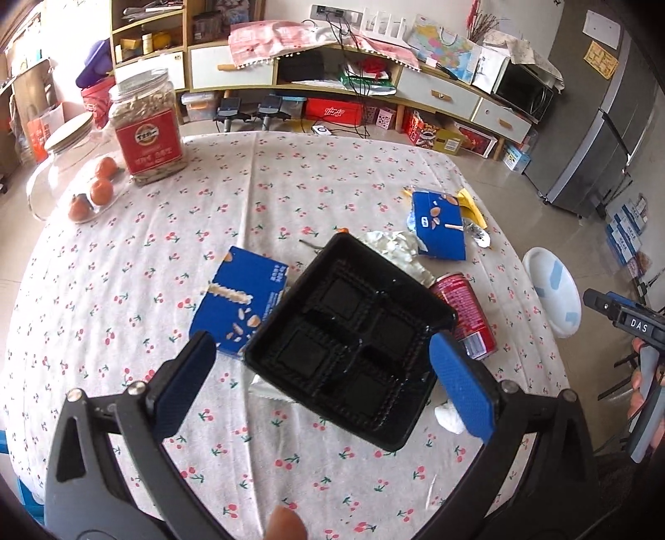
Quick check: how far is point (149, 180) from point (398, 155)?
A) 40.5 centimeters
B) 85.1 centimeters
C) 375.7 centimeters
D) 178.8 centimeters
A
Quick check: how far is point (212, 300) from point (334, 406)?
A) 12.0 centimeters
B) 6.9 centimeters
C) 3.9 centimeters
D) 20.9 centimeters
A
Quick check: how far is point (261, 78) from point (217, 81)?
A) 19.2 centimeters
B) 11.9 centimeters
A
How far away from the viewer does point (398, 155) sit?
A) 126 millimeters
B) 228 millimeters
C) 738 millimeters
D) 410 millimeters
D
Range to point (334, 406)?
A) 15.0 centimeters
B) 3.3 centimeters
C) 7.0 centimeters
A
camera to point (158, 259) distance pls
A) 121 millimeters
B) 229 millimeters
B
